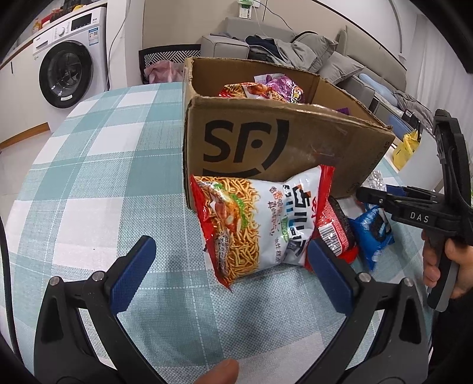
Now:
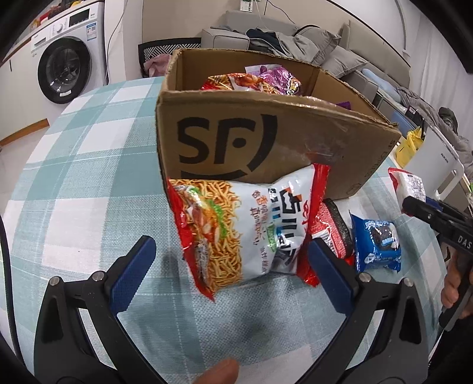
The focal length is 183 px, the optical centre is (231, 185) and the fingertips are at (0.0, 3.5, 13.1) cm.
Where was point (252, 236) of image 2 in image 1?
[269, 226]
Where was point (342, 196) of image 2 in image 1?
[343, 194]
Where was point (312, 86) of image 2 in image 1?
[313, 93]
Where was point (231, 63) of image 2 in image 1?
[240, 73]
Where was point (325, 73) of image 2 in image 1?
[324, 81]
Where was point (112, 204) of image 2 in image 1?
[128, 204]
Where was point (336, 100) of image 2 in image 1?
[336, 106]
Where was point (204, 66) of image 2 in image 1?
[214, 74]
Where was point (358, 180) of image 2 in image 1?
[357, 180]
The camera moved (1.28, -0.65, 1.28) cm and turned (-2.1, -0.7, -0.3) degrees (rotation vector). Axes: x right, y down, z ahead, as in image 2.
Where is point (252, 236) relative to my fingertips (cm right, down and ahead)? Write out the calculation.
Same point in image 1: (269, 226)
Lens distortion: small
Without the rotation = (269, 226) rotated by (2.1, 0.7, 0.3) degrees = (271, 219)
Shift in x = 271 - 252 = 19 px
Pixels from centre = 271 - 231 = 40 px
Depth = (focal length * move right - pixels from centre * move ahead) / shift = (183 * 1.28 - 40 * 1.28) / 19 = (234.24 - 51.2) / 19 = 183.04 / 19 = 9.6 cm
Right of the camera = (x - centre x) * depth / focal length = (252 - 231) * 9.6 / 183 = 1.1 cm
Down from the camera = (y - centre y) * depth / focal length = (236 - 185) * 9.6 / 183 = 2.7 cm
Offset = (right, down, depth) - fingertips = (1.1, 2.7, 9.6) - (0.0, 3.5, 13.1) = (1.1, -0.8, -3.5) cm
Between the fingers? maybe
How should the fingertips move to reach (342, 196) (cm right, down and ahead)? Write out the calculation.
Same point in image 1: (343, 194)
Lens distortion: too large to triangulate
Depth by eye ~ 17.5 cm
Right of the camera ~ 12.4 cm
Down from the camera ~ 1.2 cm
Offset = (right, down, depth) - fingertips = (12.4, 1.2, 17.5) - (0.0, 3.5, 13.1) = (12.4, -2.3, 4.4) cm
Between the fingers? no
